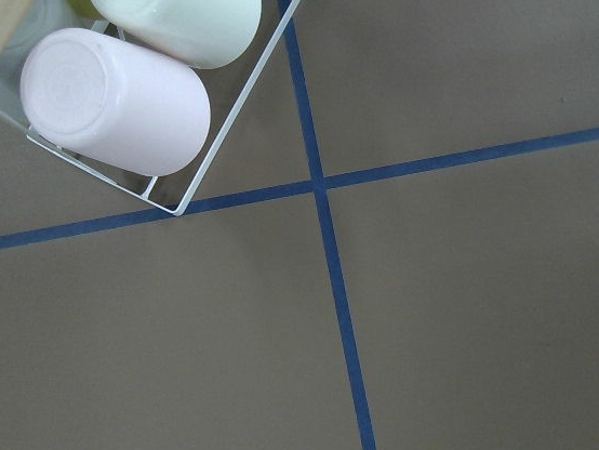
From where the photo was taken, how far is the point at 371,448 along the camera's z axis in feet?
1.220

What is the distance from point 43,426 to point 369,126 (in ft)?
1.123

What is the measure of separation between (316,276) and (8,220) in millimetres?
248

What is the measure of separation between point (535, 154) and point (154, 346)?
1.105 feet

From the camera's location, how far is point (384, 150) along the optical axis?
40.4 cm

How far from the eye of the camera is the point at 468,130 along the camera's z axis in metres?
0.404

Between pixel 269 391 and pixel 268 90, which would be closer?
pixel 269 391

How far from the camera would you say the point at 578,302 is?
382 mm

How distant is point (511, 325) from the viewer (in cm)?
38.1

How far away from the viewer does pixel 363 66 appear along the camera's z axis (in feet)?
1.358

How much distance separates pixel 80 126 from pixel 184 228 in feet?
0.540

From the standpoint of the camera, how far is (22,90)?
0.250 meters

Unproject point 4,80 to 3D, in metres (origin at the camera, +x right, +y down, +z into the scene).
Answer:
(-0.150, -0.073, 0.262)

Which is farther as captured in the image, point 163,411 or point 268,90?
point 268,90

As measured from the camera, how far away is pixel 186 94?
292mm

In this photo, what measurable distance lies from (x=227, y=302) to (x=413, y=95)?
22.3 centimetres

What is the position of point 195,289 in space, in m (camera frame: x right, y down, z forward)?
(-0.081, 0.050, 0.393)

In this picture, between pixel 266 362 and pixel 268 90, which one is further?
pixel 268 90

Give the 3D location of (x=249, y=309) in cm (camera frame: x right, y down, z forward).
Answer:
(-3.9, 6.6, 38.9)

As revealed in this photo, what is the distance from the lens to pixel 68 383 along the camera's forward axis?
15.20 inches

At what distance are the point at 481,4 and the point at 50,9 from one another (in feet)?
1.075
